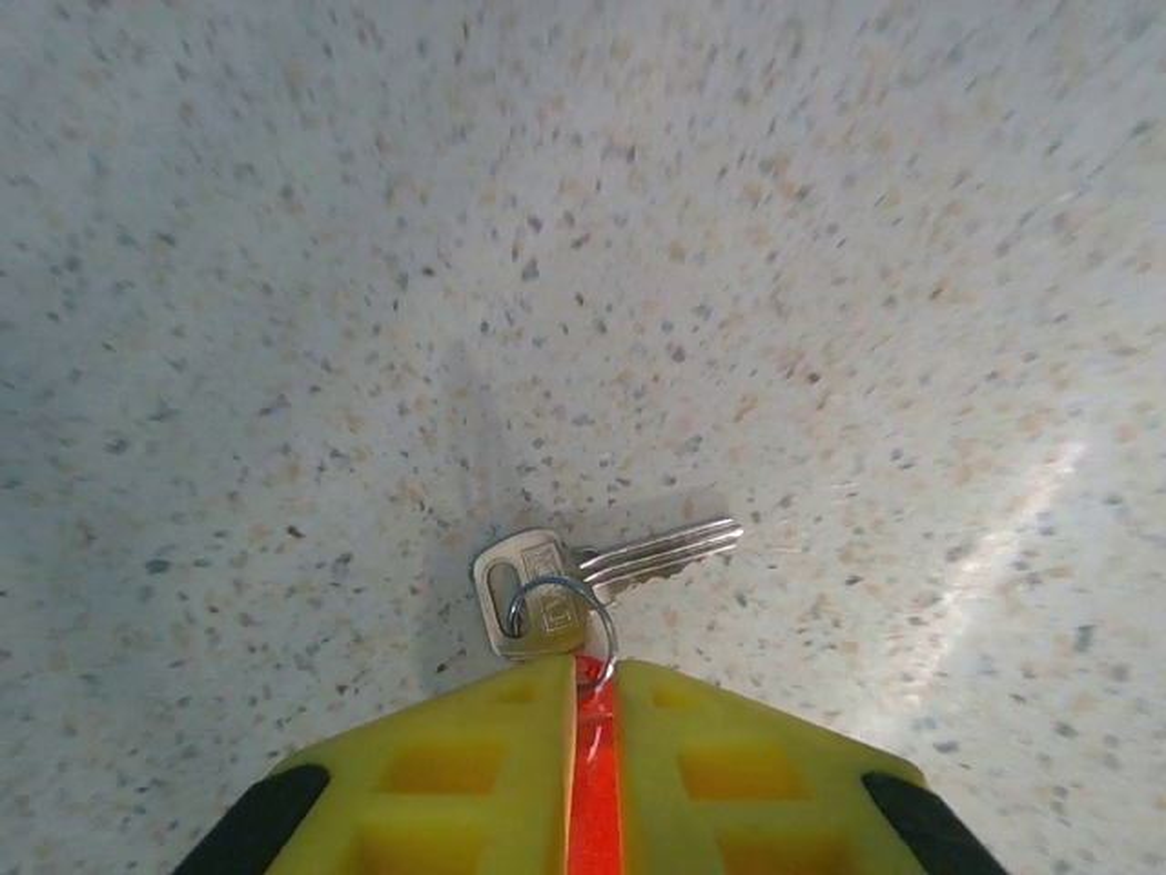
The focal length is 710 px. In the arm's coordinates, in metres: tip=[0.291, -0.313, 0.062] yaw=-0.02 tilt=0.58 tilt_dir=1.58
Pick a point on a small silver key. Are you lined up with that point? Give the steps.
Small silver key: at (602, 567)
Going straight down, the gripper lands at: (598, 638)
Gap right in the image ≈ 0.001 m
Gap up in the image ≈ 0.014 m
Image right, in the arm's axes = (cos(yaw), sin(yaw)) = (cos(-0.02), sin(-0.02)) = (1.000, -0.020)
Image up, in the arm's axes = (-sin(yaw), cos(yaw)) = (0.020, 1.000)
Move = gap right · image right + gap up · image up = 0.001 · (1.000, -0.020) + 0.014 · (0.020, 1.000) = (0.001, 0.014) m
New position = tip + move = (0.291, -0.313) + (0.001, 0.014) = (0.292, -0.299) m
Distance to move = √(0.001² + 0.014²) = 0.014 m
Lined up (within 0.02 m)? 0.014 < 0.02, so yes
